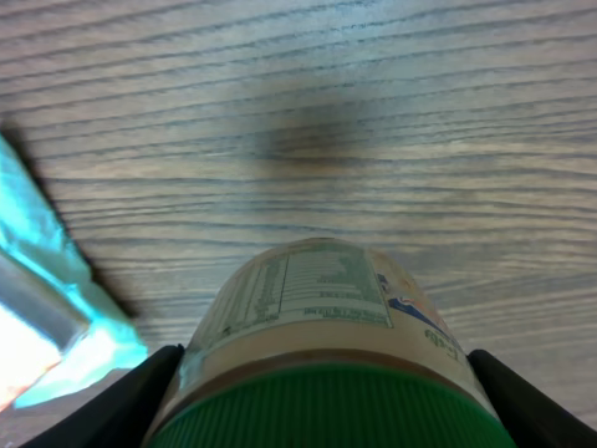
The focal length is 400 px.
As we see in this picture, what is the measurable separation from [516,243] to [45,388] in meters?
0.25

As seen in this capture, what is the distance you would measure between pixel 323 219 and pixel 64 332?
12.4 cm

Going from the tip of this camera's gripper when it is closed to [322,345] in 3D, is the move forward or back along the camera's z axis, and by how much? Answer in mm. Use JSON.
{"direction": "back", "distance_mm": 28}

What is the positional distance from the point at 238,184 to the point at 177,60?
0.06m

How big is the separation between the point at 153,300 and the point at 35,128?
3.89 inches

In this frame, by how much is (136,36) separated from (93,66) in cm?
2.4

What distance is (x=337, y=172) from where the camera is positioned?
0.20 meters

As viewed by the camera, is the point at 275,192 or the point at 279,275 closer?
the point at 279,275

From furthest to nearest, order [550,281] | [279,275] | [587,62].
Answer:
[550,281] → [587,62] → [279,275]

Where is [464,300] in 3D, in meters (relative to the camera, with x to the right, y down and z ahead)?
(0.090, 0.041, 0.212)

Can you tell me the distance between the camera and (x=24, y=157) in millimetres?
200

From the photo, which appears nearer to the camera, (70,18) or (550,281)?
(70,18)

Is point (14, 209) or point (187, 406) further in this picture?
point (14, 209)

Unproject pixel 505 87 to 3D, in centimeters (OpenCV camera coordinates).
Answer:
(9.7, -6.4, 18.1)

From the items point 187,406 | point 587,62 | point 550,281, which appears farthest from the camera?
point 550,281

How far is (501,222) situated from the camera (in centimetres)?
19.9

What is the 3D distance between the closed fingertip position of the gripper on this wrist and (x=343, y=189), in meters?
0.12

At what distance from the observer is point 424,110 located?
0.18 metres

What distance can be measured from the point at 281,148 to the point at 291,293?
122 millimetres

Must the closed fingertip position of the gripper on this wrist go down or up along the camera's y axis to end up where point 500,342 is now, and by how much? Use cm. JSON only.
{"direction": "down", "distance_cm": 3.3}

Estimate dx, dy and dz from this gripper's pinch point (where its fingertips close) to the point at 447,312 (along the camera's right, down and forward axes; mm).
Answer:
(74, 14, 120)

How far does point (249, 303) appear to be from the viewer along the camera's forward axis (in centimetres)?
8.4

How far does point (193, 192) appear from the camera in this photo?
202mm

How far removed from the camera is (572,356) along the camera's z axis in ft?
0.72

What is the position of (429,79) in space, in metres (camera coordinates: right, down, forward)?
(0.061, -0.067, 0.181)

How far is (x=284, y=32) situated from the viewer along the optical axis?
0.588ft

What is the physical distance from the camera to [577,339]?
0.21 metres
